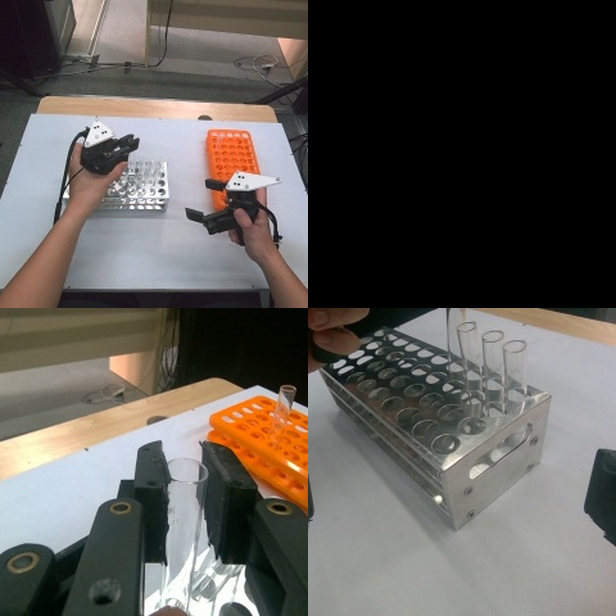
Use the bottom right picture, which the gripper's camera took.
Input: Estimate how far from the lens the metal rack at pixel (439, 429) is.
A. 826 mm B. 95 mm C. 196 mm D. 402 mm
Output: C.
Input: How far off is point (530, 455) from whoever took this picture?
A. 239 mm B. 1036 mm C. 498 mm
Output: A.
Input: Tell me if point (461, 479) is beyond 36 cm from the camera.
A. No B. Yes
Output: A.
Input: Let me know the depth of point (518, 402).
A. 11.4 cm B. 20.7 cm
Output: B.
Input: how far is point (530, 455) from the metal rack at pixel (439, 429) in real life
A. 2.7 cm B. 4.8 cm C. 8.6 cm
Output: C.
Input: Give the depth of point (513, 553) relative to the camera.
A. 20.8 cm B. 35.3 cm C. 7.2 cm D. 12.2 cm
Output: A.
